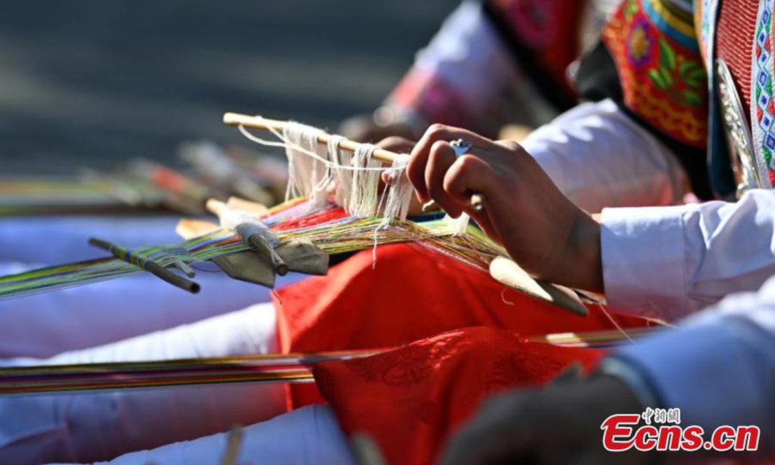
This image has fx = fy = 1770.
- Would you mind estimating how wide the white shirt cuff at pixel (644, 261) is (feet)?
- 0.3 ft.
- How far away from the viewer does the wooden rod at pixel (323, 140) sit (feet)?
- 5.5 ft.
- What's the camera's distance to the white shirt cuff at pixel (644, 261) (feet)?
- 5.0 ft.
